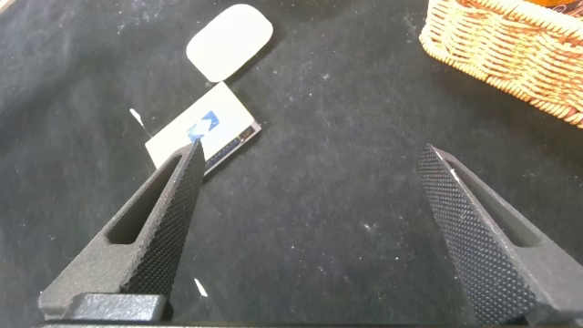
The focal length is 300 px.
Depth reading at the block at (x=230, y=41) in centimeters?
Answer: 30.6
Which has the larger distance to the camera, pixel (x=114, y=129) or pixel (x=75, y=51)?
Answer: pixel (x=75, y=51)
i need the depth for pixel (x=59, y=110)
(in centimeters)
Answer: 37.9
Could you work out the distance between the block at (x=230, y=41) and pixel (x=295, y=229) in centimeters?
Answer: 20.5
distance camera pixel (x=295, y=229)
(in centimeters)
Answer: 22.6
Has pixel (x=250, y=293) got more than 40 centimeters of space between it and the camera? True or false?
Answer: False.
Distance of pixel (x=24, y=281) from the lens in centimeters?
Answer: 29.3
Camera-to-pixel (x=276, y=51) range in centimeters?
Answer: 30.2
